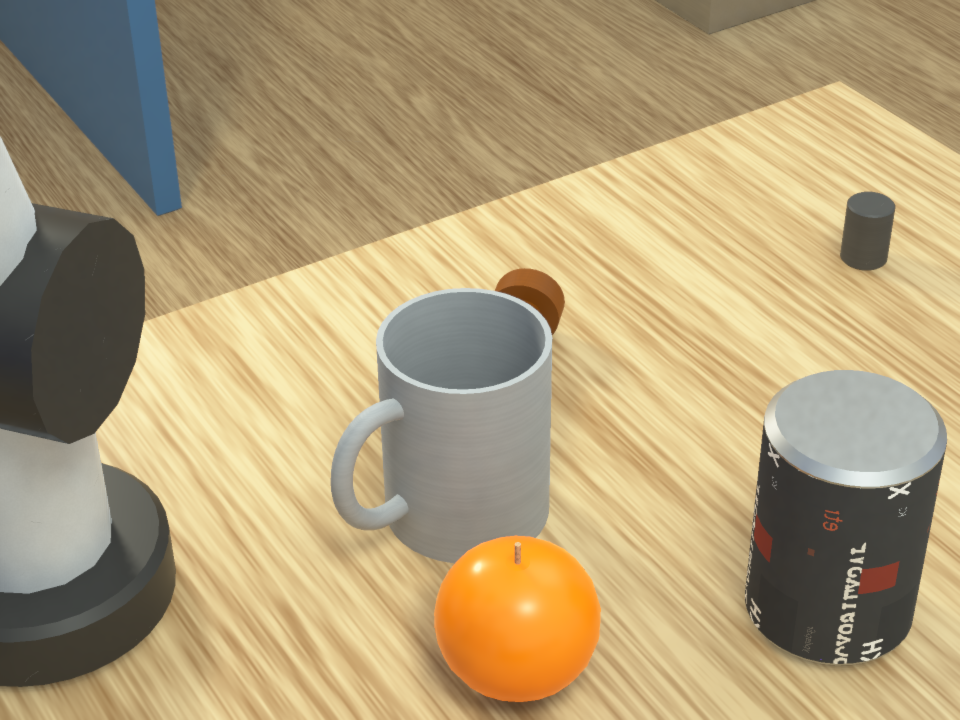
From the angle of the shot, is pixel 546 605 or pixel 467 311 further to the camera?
pixel 467 311

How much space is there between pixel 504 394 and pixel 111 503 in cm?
18.8

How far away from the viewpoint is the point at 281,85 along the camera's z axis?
2704 millimetres

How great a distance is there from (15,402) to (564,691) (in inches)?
10.27

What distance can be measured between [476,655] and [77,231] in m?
0.231

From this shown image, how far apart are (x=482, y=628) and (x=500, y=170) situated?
5.960 ft

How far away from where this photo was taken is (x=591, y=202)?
107.4 centimetres

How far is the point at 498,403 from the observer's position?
77.7 cm

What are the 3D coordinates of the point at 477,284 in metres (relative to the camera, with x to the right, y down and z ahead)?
(-0.001, -0.042, 1.008)

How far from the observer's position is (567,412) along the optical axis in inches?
36.12

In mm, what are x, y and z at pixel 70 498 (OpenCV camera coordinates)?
(-171, 58, 753)

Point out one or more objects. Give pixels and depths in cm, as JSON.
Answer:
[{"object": "mug", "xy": [456, 437], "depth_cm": 78.5}]

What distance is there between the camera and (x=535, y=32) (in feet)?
9.287

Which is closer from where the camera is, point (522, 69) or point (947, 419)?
point (947, 419)

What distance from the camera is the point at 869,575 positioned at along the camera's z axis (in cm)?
74.1

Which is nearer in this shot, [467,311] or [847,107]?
[467,311]

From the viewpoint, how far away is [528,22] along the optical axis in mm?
2858

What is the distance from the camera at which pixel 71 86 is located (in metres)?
2.563
